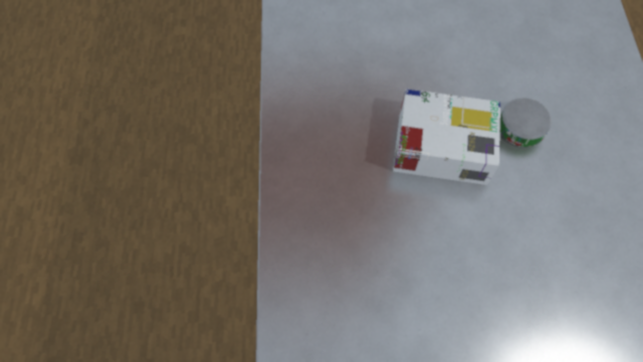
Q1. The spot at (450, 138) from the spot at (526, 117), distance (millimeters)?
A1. 164 mm

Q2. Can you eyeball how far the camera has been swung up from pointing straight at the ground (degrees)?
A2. 27 degrees

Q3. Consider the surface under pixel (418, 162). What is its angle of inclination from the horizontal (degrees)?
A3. 90 degrees

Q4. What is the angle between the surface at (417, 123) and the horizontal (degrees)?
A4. 0 degrees

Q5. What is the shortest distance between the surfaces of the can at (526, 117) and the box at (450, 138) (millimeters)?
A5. 15 mm

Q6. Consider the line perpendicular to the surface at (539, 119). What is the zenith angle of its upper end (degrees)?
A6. 0 degrees

